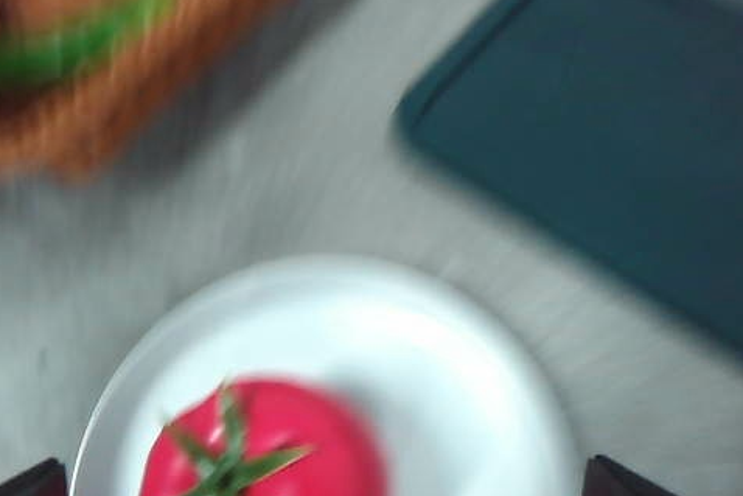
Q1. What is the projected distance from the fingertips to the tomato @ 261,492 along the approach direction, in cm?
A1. 7.6

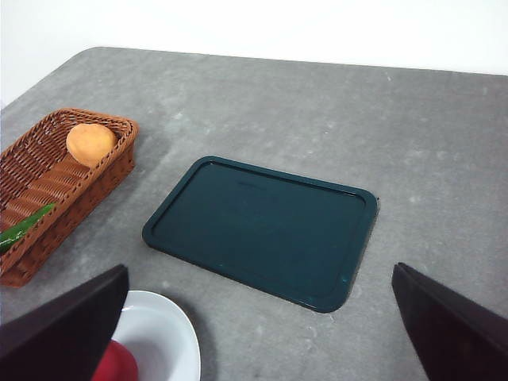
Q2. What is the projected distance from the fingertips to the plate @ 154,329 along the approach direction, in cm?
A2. 19.0

